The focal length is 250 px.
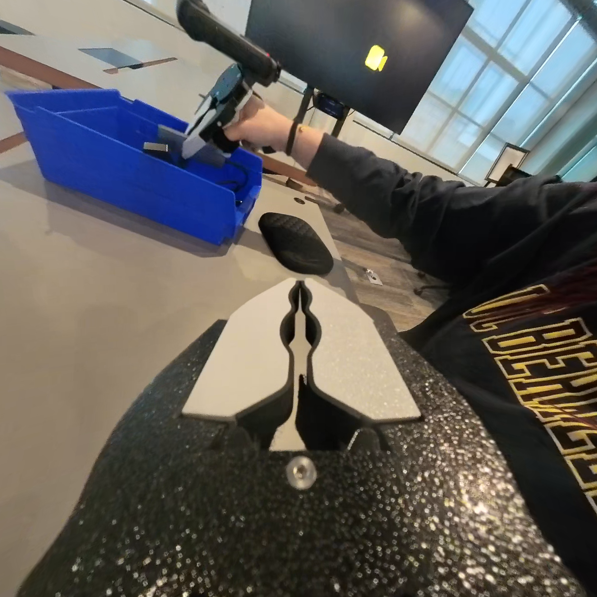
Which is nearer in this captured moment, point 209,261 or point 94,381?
point 94,381

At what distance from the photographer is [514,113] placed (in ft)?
12.079

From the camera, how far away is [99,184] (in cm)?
36.3

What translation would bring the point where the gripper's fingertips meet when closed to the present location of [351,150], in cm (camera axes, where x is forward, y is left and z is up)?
(25.4, -8.3, 22.6)

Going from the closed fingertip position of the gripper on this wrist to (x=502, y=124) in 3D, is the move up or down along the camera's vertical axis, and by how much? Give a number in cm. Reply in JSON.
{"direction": "up", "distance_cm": 261.2}

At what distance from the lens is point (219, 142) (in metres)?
0.387

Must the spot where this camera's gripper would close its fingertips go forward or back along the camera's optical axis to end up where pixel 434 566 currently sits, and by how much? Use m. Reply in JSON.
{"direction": "back", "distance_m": 0.105}

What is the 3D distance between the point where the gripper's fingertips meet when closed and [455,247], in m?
0.349

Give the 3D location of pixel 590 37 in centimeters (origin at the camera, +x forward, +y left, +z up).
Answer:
(313.8, -365.3, 326.7)

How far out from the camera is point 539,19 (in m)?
3.007

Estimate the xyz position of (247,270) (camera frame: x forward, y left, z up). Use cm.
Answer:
(40.5, 8.2, 4.5)

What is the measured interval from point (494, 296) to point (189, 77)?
1.357m

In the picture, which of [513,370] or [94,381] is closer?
[94,381]

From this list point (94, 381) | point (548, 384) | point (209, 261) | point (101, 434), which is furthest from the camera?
point (209, 261)

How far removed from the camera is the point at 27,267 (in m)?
0.263

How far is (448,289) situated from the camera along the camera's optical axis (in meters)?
2.494

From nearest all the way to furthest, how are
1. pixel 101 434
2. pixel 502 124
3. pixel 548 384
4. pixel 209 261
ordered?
1. pixel 101 434
2. pixel 548 384
3. pixel 209 261
4. pixel 502 124

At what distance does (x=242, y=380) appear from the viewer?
0.073 m

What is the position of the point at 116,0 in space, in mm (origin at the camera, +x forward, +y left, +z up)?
(2563, 1859, 3052)

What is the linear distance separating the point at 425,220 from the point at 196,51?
392.2 centimetres

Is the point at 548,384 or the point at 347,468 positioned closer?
the point at 347,468

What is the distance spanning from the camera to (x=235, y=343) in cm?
8.5

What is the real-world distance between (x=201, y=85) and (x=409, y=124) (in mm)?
3741

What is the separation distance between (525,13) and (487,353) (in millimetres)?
5009

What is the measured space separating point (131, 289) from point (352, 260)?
2053 millimetres

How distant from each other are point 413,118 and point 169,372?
4734 mm

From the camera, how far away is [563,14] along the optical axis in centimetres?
299.3
